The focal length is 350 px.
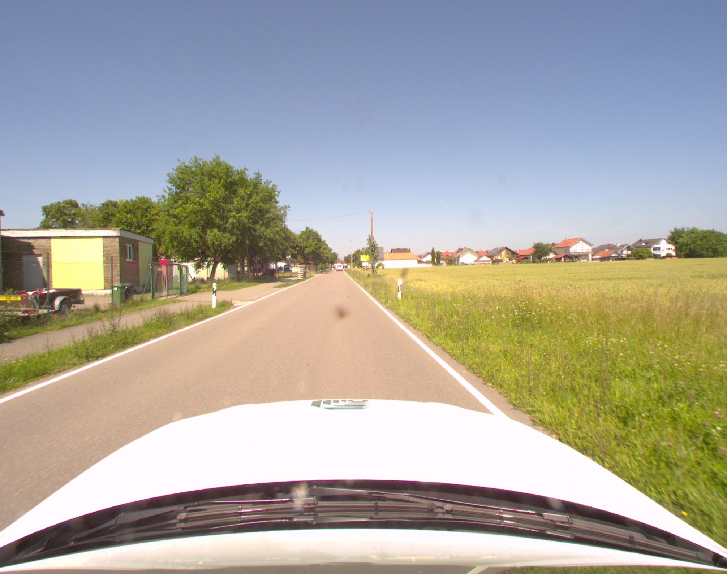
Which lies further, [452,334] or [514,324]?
[514,324]

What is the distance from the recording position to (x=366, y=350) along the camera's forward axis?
21.7ft

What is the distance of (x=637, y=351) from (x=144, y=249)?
2745 cm

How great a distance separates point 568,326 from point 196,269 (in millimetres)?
40114

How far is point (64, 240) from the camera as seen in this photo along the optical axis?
1852 cm

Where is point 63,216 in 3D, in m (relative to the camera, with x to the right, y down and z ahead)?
(-54.27, -12.50, 58.18)

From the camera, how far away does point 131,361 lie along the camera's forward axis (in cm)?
579

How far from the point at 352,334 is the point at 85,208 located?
70692 mm

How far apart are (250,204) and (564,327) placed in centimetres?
3210

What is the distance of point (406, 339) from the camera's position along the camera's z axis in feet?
24.6

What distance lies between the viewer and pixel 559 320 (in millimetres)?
7563

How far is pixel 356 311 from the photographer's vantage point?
1242 centimetres

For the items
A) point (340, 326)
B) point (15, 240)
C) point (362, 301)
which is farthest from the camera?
point (15, 240)

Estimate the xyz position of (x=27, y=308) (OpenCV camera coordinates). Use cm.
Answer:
(-984, 62, 949)

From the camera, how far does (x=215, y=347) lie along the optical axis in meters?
6.72

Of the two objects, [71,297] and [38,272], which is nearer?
[71,297]

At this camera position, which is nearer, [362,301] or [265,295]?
[362,301]

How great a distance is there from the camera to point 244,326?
30.2 ft

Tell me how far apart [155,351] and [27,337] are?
4465 millimetres

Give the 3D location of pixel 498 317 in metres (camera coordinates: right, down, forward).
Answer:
(3.17, 0.69, 8.70)

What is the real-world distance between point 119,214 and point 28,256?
43.6 meters

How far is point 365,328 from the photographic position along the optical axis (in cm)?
898

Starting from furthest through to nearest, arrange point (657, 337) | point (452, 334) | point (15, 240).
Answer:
point (15, 240), point (452, 334), point (657, 337)
